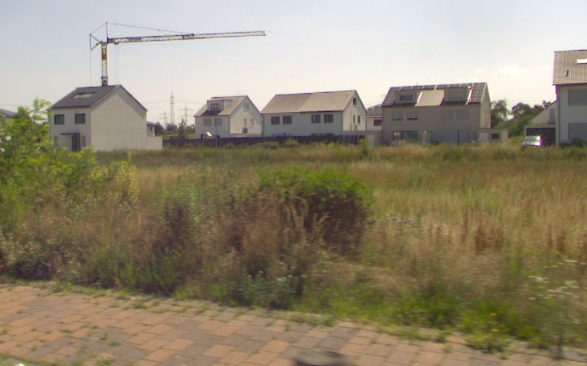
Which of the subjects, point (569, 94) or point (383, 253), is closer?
point (383, 253)

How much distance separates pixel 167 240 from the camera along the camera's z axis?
6.51 m

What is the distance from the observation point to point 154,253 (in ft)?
20.4

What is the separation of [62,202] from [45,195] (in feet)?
1.18

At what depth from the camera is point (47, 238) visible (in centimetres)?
688

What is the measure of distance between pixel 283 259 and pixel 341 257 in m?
0.57

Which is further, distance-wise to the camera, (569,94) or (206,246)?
(569,94)

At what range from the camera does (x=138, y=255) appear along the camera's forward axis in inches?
243

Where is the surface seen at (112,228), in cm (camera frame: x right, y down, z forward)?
(-193, 48, 668)

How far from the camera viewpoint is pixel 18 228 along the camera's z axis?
697cm

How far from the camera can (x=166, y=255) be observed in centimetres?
626

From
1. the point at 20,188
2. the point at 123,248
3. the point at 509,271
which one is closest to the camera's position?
the point at 509,271

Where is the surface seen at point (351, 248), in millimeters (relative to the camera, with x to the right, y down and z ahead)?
(549, 640, 6797)

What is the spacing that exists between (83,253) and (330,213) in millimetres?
2686

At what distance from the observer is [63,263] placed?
6.44 meters

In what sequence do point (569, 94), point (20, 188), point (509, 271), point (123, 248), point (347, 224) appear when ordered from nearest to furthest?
point (509, 271) → point (123, 248) → point (347, 224) → point (20, 188) → point (569, 94)

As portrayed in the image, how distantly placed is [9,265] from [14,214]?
874 mm

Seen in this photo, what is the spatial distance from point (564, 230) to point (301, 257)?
592cm

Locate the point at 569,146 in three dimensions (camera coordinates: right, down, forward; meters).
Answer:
(23.59, -3.19, 61.23)

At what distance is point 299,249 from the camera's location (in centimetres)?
629

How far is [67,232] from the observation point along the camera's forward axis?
6.77 meters

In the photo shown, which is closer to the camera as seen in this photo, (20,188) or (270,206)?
(270,206)

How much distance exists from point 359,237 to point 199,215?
1.70 m
